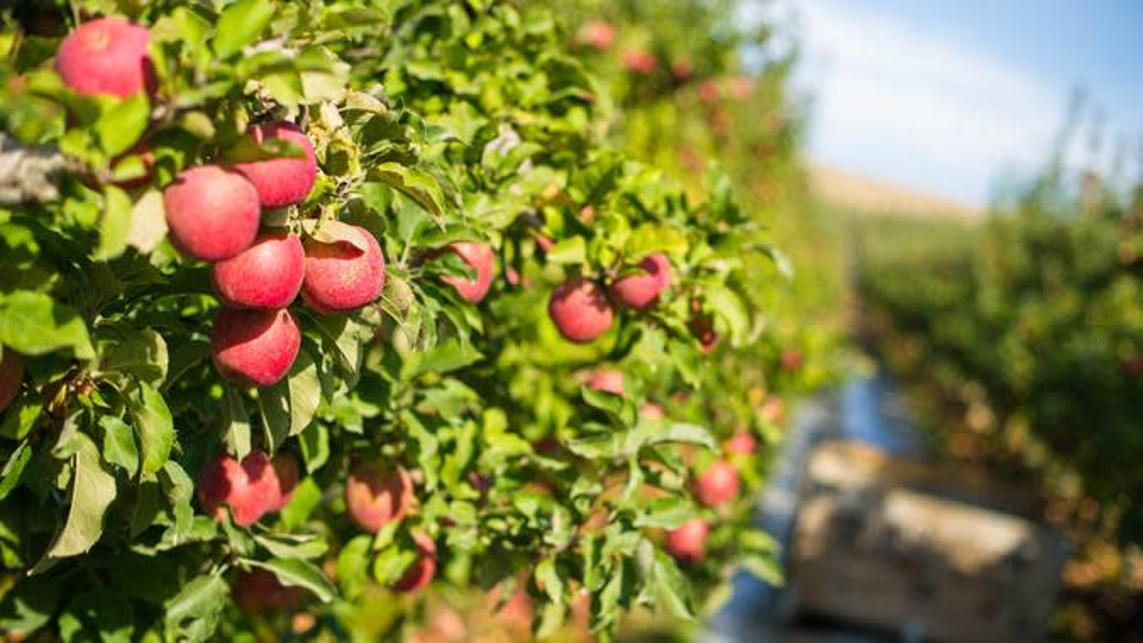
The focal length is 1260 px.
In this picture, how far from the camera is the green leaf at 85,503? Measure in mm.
That's 1021 mm.

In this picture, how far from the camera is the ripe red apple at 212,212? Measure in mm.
That's 893 mm.

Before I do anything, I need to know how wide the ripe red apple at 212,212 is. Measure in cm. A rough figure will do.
7 cm, roughly.

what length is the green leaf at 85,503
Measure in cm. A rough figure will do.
Estimated 9 cm.

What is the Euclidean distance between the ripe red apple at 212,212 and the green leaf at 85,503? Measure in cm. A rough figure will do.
Around 29 cm, point to point.

